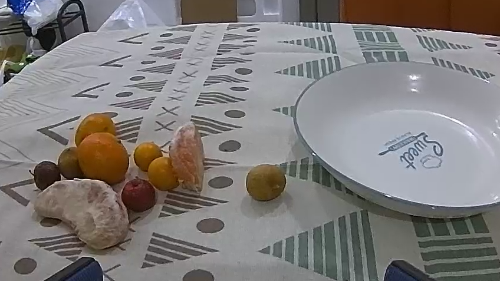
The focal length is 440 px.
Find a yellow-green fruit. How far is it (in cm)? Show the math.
Position in the image: (265, 181)
Endpoints: (246, 182), (285, 182)
Size in pixels = 285 − 246 = 39 px
True size ≈ 2.8 cm
Distance = focal length × true size ÷ size in pixels = 440 × 2.8 ÷ 39 = 31.6 cm
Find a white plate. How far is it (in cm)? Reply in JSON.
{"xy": [420, 138], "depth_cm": 35.2}
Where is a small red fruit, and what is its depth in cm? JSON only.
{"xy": [138, 194], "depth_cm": 31.0}
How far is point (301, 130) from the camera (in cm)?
31.7
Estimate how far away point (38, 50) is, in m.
1.868
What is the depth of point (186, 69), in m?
0.502
